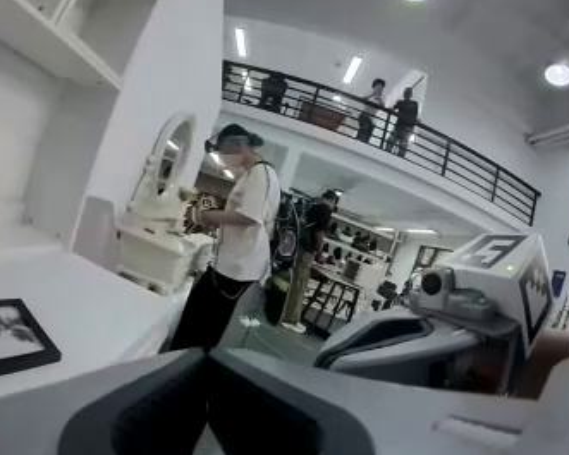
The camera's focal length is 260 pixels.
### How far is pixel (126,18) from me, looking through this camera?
570 mm

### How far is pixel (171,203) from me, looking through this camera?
1830 mm

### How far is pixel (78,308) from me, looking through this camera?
371 mm

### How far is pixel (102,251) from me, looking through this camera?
1076 mm

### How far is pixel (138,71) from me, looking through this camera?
1002 mm

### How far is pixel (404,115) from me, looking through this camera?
4947 mm

